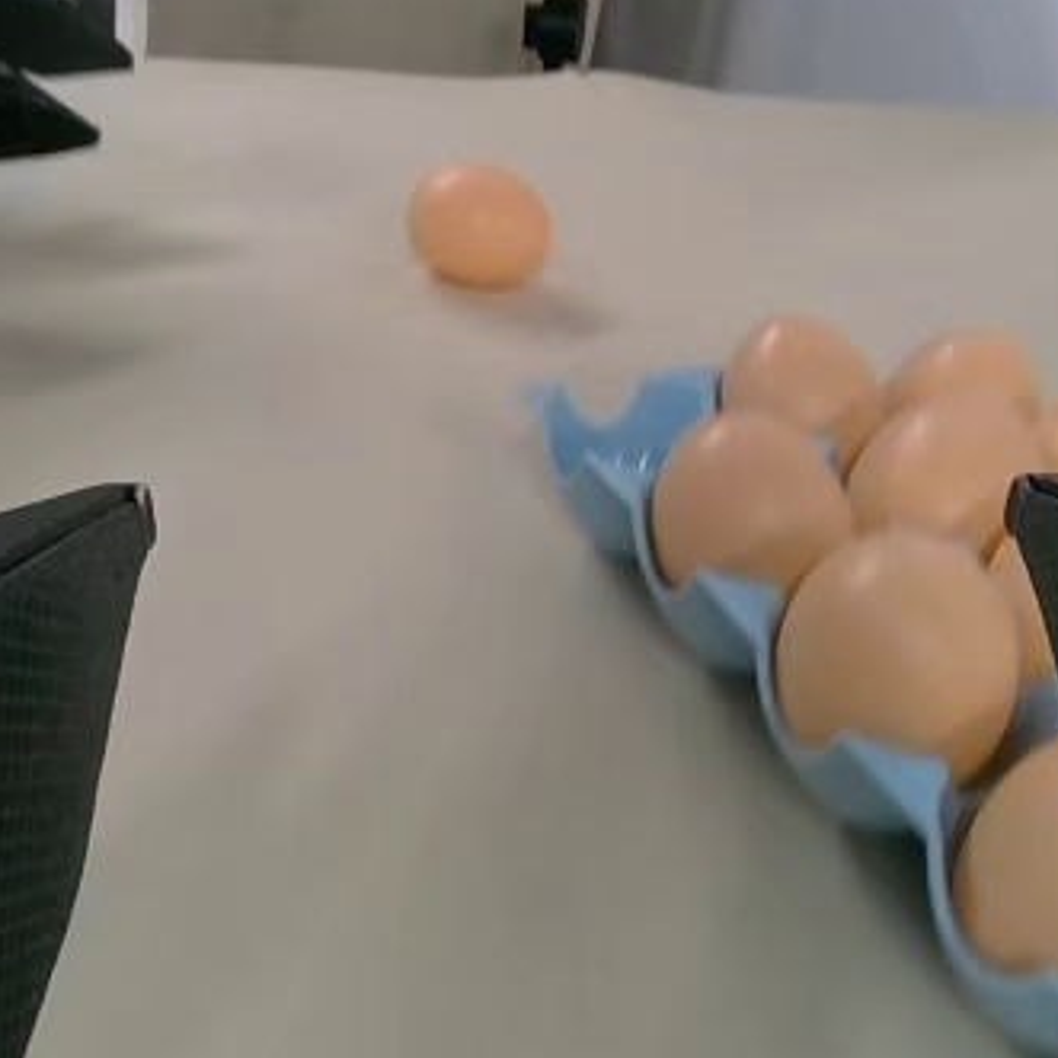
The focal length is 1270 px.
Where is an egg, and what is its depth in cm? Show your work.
Pixel: (896, 637)
Endpoints: (785, 619), (1015, 674)
Span in the image = √((1015 − 785)² + (674 − 619)²) = 236 px
Physical span ≈ 4.0 cm
Depth = focal length × physical span ÷ span in the image = 1270 × 4.0 ÷ 236 = 21.5 cm
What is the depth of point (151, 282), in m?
0.404
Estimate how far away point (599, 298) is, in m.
0.458
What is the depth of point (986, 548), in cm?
26.6
